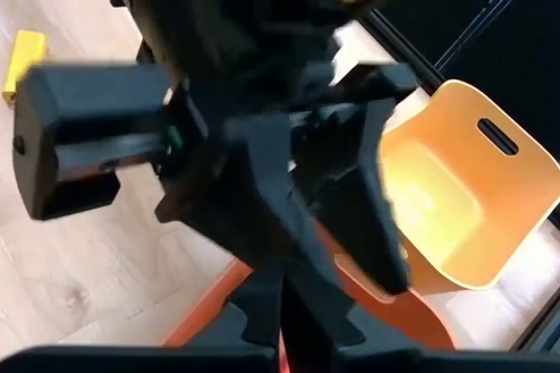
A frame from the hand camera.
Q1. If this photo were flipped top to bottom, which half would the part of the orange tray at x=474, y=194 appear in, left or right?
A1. right

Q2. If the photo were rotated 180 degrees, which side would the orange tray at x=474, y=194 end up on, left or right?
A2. left

